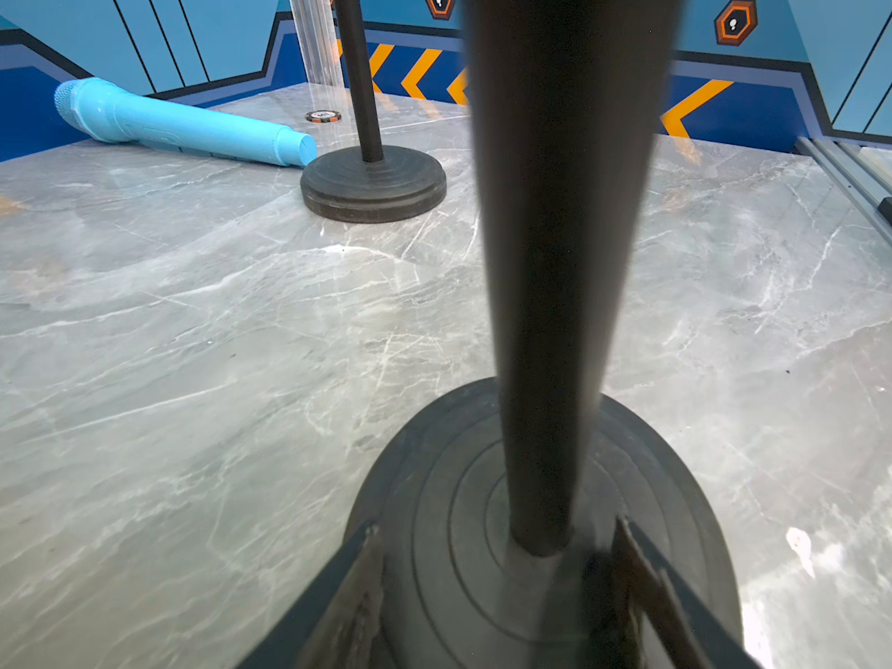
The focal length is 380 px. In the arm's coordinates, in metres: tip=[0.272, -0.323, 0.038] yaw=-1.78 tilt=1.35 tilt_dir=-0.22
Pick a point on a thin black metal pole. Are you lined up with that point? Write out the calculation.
Thin black metal pole: pixel (365, 116)
Going straight down, the gripper lands at: (499, 542)
Offset right in the image ≈ -0.098 m
Offset up in the image ≈ 0.265 m
Image right, in the arm's axes = (cos(yaw), sin(yaw)) = (cos(-1.78), sin(-1.78)) = (-0.208, -0.978)
Image up, in the arm's axes = (-sin(yaw), cos(yaw)) = (0.978, -0.208)
Move = offset right × image right + offset up × image up = -0.098 × (-0.208, -0.978) + 0.265 × (0.978, -0.208) = (0.280, 0.041) m
Target = tip + move = (0.272, -0.323) + (0.280, 0.041) = (0.552, -0.282) m
Length of the move = √(0.280² + 0.041²) = 0.283 m
Lined up (within 0.02 m)? 0.283 ≥ 0.02, so no
